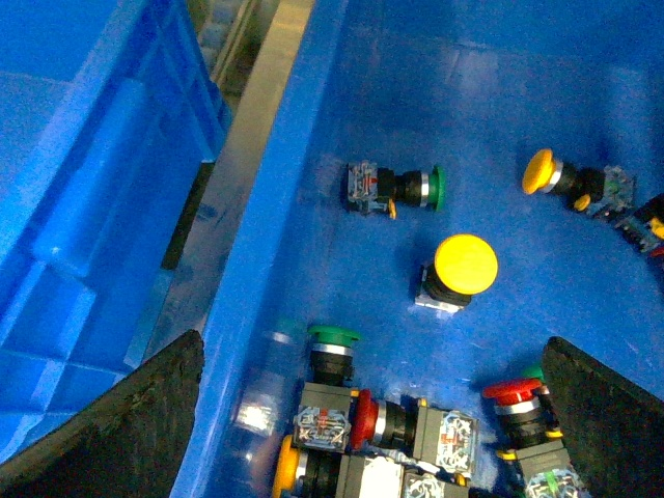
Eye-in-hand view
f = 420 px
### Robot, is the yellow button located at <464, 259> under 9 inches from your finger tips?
yes

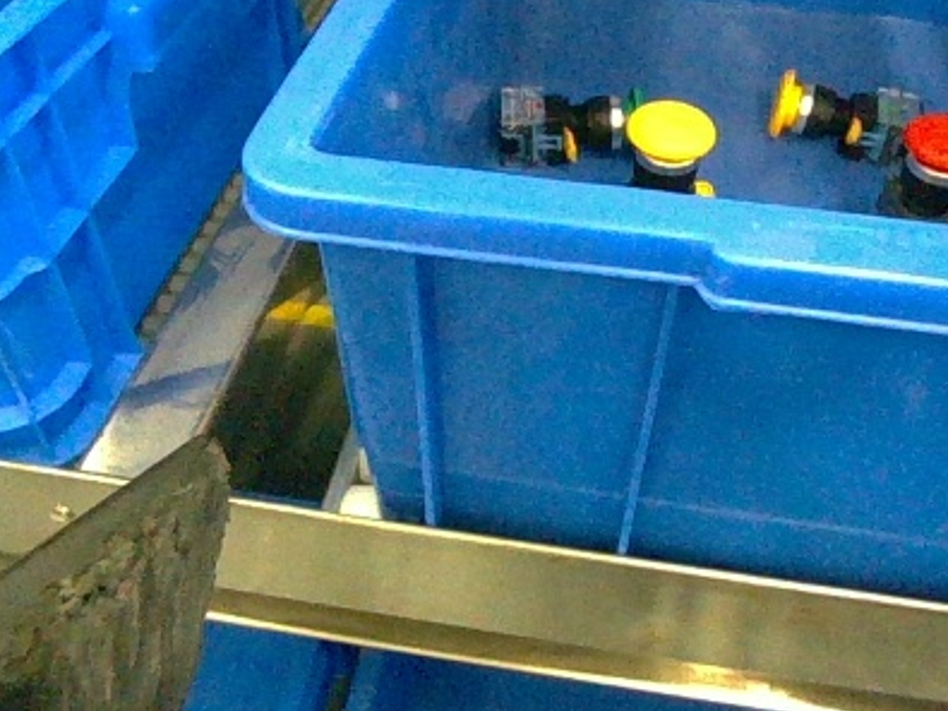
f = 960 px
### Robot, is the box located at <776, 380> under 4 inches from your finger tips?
no

